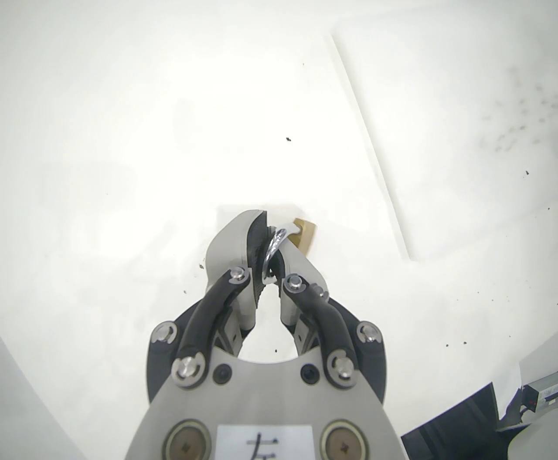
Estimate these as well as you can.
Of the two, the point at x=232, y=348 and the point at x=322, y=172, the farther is the point at x=322, y=172.
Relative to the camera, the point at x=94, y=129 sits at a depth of 157 mm.
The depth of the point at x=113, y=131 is 158 mm.
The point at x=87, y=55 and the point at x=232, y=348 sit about 241 mm from each other.
